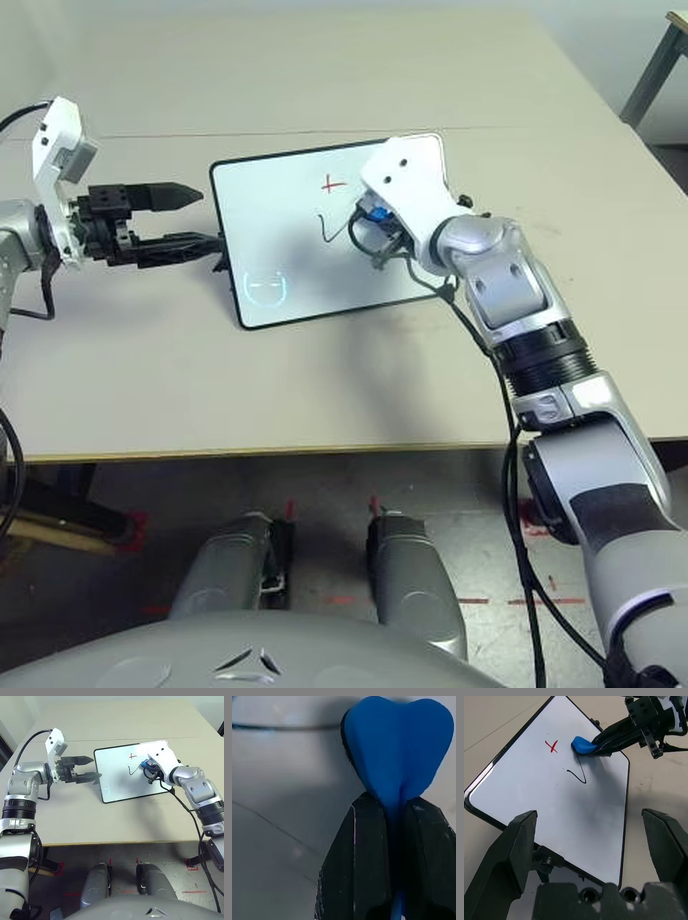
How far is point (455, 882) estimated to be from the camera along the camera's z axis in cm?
8.6

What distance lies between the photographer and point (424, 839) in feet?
0.32

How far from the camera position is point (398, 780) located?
11.3 cm

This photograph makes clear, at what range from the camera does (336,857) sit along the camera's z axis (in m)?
0.10

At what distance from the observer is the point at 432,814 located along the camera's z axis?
0.11 m

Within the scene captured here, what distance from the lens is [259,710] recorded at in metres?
0.14

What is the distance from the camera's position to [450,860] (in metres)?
0.09
